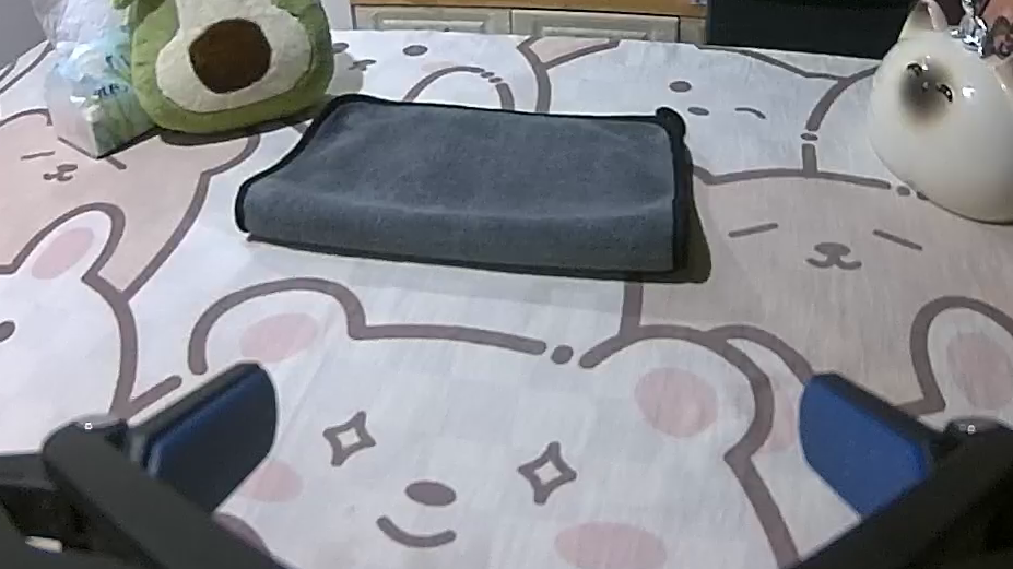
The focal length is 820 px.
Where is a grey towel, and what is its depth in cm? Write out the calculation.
Location: (568, 193)
Edge pixels: (257, 174), (689, 195)
Apparent span = √((689 - 257)² + (195 - 174)²) = 433 px
Physical span ≈ 30.2 cm
Distance = focal length · physical span / apparent span = 820 · 30.2 / 433 = 57.2 cm
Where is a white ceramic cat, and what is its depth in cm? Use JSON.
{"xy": [968, 125], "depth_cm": 49.9}
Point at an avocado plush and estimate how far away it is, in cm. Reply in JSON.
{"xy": [227, 26], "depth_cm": 62.5}
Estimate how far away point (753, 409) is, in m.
0.399
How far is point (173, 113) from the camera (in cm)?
62.5
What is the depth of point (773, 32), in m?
1.354
